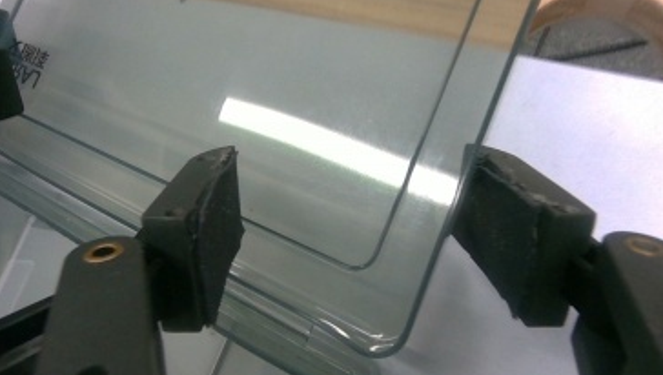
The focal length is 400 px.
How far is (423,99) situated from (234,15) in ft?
0.275

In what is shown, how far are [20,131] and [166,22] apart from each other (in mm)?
84

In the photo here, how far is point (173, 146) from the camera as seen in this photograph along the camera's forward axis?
0.146 metres

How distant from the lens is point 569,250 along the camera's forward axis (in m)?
0.072

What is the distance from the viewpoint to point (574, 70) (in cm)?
11.3

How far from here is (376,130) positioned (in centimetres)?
12.6

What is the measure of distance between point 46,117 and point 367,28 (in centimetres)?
14.7

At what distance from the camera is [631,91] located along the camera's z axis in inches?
4.24

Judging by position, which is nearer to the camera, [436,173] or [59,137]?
[436,173]

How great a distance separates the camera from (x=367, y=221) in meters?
0.121

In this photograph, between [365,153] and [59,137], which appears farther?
[59,137]

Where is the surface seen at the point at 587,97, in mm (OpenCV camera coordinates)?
(71, -25, 111)

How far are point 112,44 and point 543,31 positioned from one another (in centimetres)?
17.6

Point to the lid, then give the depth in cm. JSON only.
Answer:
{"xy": [208, 66], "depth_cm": 15.2}

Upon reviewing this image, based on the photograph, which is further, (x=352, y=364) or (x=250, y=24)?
(x=250, y=24)

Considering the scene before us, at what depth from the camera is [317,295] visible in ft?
0.391

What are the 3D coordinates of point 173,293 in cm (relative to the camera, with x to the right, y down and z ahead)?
(-2.9, 2.0, 7.2)

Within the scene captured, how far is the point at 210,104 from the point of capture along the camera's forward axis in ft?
0.485
